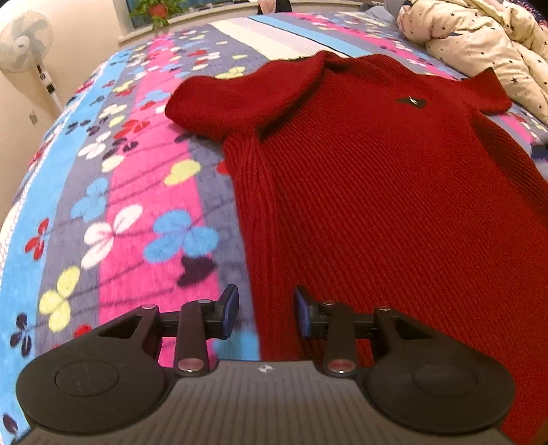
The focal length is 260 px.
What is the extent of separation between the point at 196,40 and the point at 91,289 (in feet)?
3.138

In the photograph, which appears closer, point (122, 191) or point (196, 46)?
point (122, 191)

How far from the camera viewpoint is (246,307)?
17.7 cm

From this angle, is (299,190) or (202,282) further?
(299,190)

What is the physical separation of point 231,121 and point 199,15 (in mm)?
1774

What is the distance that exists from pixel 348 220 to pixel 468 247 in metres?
0.115

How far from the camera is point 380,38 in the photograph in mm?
690

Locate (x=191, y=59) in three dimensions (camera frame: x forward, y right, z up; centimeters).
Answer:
(57.0, -21.2, 47.0)

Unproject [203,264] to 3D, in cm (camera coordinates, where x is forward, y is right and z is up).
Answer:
(20.1, -5.2, -2.9)

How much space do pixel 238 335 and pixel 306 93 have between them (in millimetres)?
314

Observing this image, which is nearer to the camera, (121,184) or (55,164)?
(121,184)

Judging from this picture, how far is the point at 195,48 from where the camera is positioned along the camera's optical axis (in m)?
0.652

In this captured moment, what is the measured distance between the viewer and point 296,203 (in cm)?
20.9

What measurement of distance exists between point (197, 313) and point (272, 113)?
25.7cm

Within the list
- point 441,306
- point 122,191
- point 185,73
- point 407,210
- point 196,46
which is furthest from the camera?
point 196,46

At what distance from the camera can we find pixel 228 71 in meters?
0.467

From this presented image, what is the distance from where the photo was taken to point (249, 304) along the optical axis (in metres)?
0.179

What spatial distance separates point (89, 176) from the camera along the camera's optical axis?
0.295m

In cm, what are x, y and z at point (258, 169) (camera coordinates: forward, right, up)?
(22.0, -0.8, 5.2)

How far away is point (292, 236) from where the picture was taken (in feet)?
0.628

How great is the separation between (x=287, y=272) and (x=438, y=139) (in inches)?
10.65

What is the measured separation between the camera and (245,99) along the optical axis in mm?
311

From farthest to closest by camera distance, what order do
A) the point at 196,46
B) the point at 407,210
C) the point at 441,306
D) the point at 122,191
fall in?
the point at 196,46, the point at 122,191, the point at 407,210, the point at 441,306
